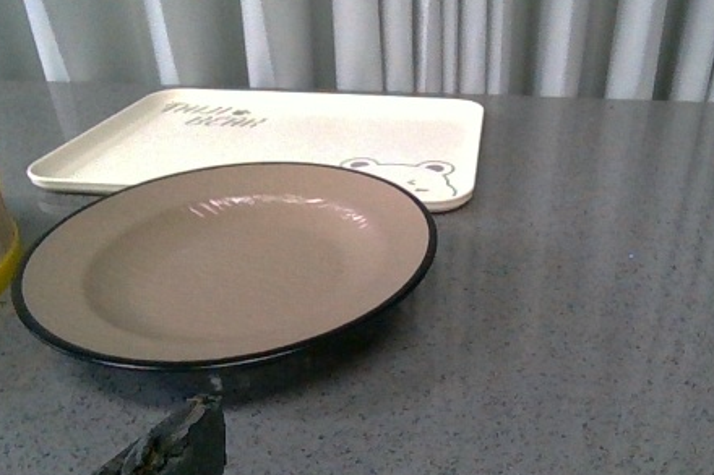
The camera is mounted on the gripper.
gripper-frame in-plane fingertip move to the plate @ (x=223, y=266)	left by 13 cm, down by 12 cm
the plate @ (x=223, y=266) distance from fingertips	32 cm
